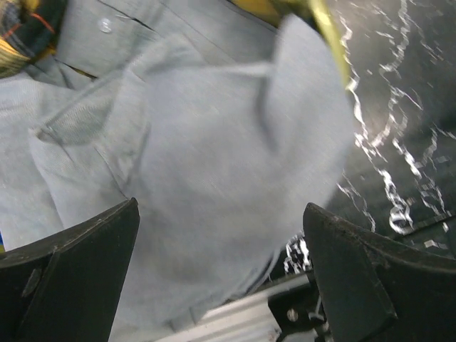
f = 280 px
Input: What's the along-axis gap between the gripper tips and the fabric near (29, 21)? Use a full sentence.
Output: The fingertips would draw even with the fabric near (29, 21) after a forward move of 0.14 m.
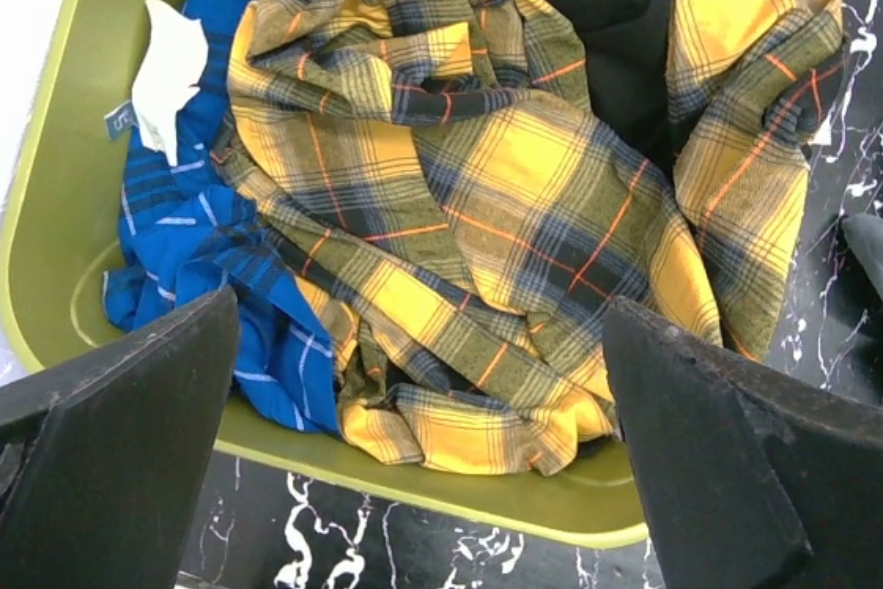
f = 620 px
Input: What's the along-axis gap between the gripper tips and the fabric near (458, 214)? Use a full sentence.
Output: The fingertips would draw even with the fabric near (458, 214) after a forward move of 0.16 m.
